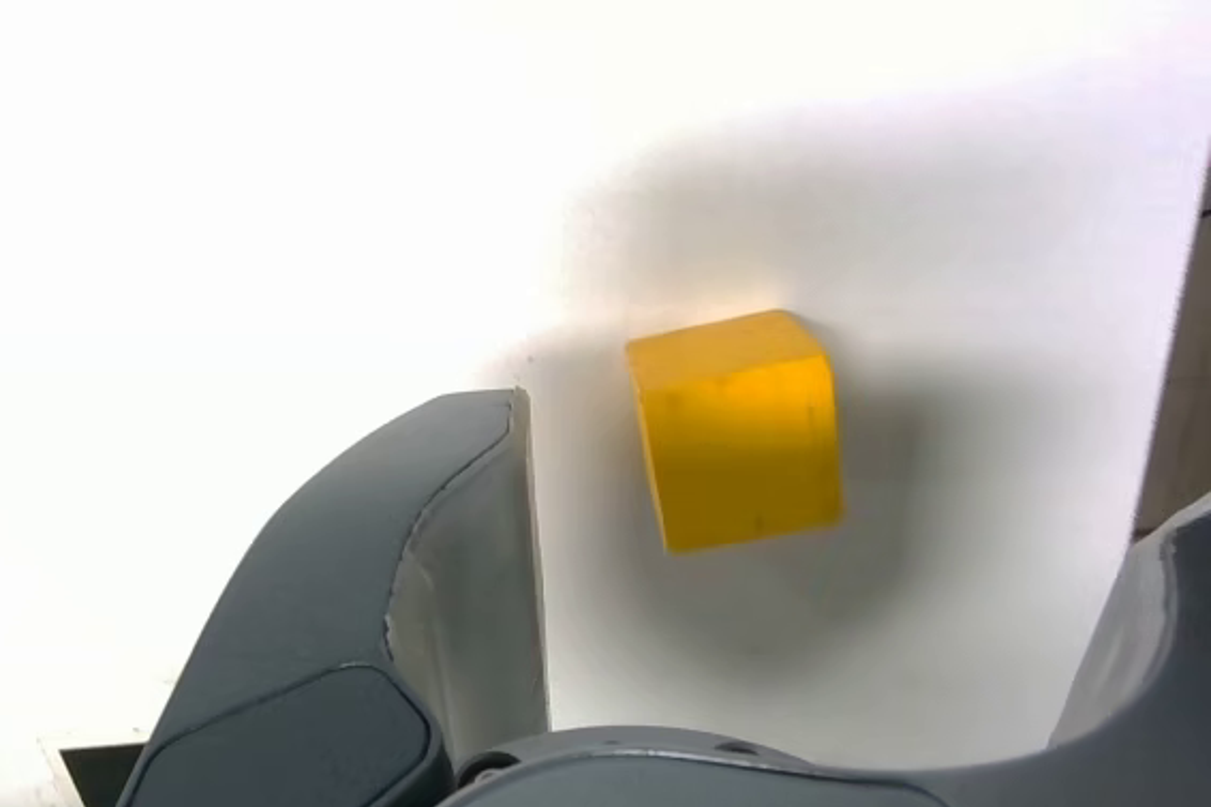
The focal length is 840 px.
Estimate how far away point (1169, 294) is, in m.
0.204
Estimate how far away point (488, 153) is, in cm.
19.3
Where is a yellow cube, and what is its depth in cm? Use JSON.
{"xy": [739, 431], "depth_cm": 17.8}
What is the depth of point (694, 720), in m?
0.261
